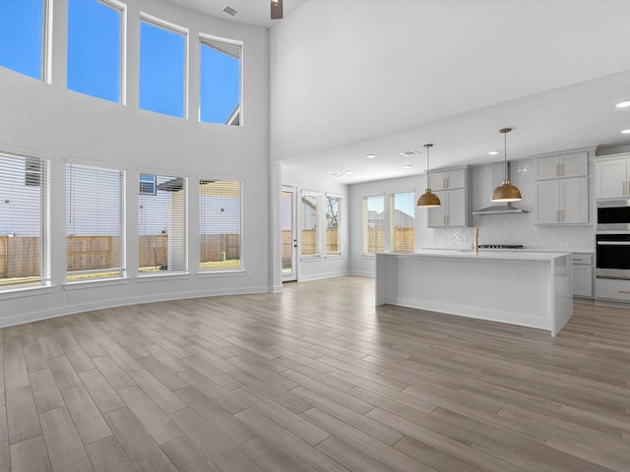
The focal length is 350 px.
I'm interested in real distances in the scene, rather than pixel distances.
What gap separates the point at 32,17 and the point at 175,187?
3.08 meters

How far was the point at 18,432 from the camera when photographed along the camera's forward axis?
6.88 feet

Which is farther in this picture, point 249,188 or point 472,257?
point 249,188

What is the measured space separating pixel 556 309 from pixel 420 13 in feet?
13.4

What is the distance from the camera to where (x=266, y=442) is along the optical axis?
6.49 ft

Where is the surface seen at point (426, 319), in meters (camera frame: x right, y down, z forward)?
(1.53, 1.14, 4.79)

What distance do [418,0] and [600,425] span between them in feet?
16.2

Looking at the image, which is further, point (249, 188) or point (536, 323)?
point (249, 188)

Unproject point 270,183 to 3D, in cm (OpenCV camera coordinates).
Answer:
(-95, -111, 738)

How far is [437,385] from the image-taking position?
2.67 metres

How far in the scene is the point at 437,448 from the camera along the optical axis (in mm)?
1896

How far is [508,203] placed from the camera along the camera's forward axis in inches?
274

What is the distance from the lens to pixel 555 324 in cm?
401

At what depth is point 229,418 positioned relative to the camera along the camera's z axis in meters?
2.23

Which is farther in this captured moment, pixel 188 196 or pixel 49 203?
pixel 188 196

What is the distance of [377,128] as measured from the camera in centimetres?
526

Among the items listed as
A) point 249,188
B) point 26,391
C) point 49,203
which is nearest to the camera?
point 26,391

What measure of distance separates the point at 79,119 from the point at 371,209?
7163mm

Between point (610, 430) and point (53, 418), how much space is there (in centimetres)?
345

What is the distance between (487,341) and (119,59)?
7093 millimetres

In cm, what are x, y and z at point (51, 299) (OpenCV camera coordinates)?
(-386, 93, 512)

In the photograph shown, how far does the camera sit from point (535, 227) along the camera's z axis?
6875 millimetres

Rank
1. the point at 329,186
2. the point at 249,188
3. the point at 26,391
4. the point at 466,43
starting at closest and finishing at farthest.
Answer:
1. the point at 26,391
2. the point at 466,43
3. the point at 249,188
4. the point at 329,186
